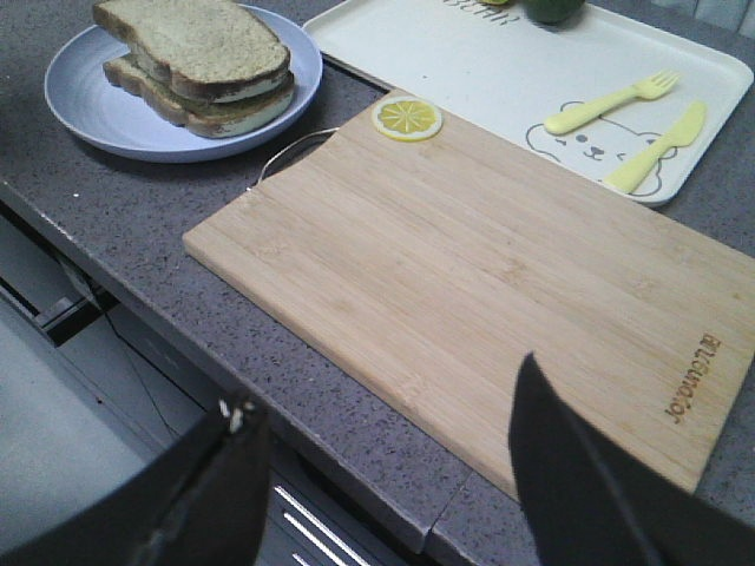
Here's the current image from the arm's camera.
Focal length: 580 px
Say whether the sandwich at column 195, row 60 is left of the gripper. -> Yes
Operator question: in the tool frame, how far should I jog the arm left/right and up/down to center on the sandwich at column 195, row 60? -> It's 14.2 cm left and 6.3 cm up.
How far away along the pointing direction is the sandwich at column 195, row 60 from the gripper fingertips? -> Around 37.5 cm forward.
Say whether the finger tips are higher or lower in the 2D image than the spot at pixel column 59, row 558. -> In the 2D image, the finger tips appear higher than the spot at pixel column 59, row 558.
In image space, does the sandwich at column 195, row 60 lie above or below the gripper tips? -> The sandwich at column 195, row 60 appears above the gripper tips in the photo.
